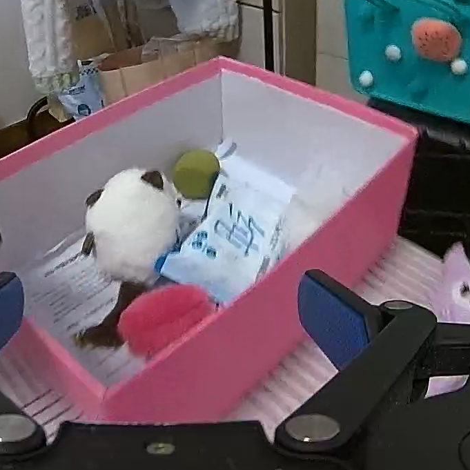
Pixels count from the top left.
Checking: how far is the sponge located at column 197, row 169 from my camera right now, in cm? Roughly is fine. approximately 46 centimeters
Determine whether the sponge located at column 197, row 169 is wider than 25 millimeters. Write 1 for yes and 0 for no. 1
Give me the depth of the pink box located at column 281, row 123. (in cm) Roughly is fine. approximately 45 centimeters
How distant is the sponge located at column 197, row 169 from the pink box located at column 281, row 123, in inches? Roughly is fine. approximately 3 inches
